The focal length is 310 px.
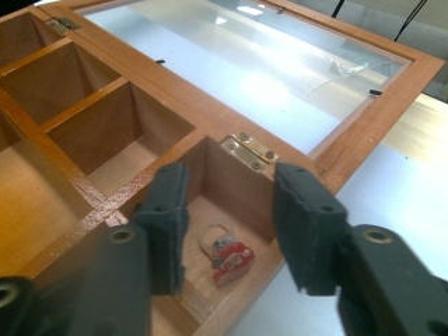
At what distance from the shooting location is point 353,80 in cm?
23.0

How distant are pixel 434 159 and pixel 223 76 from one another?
0.172m

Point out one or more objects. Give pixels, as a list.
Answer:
- red-stoned ring (226,254)

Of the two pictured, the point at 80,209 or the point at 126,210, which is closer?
the point at 126,210

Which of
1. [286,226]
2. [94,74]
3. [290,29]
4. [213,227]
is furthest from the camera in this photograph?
[290,29]

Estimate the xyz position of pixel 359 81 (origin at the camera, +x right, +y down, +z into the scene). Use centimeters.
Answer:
(9.8, -6.3, 22.8)

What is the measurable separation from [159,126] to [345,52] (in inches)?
6.57

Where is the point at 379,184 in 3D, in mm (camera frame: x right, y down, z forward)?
(97, 10, 197)

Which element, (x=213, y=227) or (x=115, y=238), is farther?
(x=213, y=227)

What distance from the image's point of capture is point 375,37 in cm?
26.1

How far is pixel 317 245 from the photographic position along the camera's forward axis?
2.88 inches

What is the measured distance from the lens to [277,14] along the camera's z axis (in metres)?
0.287

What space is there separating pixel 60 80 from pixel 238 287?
0.189 meters

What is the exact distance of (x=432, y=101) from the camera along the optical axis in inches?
10.89

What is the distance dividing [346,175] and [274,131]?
0.076 meters

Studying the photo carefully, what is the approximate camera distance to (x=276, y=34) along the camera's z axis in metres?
0.272

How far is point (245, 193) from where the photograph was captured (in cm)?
15.7

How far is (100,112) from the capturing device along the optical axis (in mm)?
171
